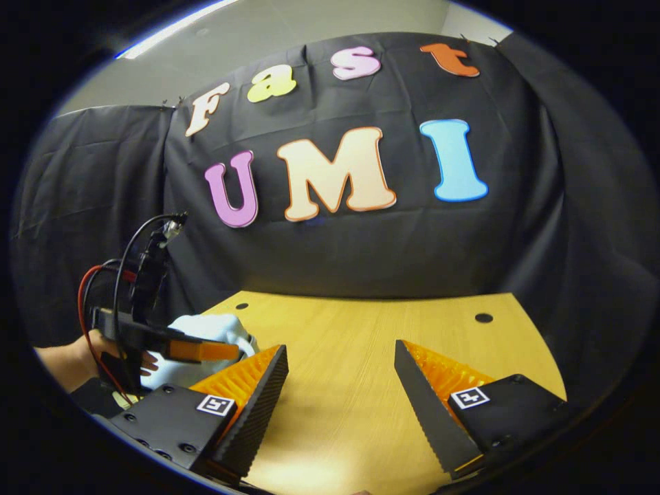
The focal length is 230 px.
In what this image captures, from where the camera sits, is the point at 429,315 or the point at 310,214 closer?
the point at 429,315

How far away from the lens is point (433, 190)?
0.623 m

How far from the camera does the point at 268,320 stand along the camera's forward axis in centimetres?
67.1

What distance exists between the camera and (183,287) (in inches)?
41.59

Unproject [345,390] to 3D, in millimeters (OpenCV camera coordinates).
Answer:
(28, 327, 359)

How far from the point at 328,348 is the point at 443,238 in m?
0.509

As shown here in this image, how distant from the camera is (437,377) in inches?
3.38

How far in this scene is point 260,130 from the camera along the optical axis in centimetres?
74.2

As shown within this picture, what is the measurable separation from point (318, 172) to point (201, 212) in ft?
1.954

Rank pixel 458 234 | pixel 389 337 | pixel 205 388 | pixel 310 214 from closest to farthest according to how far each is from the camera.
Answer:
pixel 205 388, pixel 389 337, pixel 458 234, pixel 310 214

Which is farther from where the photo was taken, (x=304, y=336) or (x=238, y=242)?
(x=238, y=242)

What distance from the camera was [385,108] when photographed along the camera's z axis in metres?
0.610

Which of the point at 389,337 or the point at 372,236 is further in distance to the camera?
the point at 372,236

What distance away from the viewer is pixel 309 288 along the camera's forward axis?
823mm

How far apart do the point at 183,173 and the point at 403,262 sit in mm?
1124

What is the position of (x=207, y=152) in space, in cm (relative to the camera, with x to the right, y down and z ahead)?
(-57.7, -50.7, 82.8)

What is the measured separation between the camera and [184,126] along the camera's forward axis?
0.856 meters

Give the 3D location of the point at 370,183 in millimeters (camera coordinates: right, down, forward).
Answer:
(129, -237, 679)

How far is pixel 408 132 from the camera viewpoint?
608 mm

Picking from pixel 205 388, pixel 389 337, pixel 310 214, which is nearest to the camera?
pixel 205 388

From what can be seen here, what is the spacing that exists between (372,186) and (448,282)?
1.466ft

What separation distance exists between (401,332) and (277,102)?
3.428 ft

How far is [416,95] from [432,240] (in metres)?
0.596
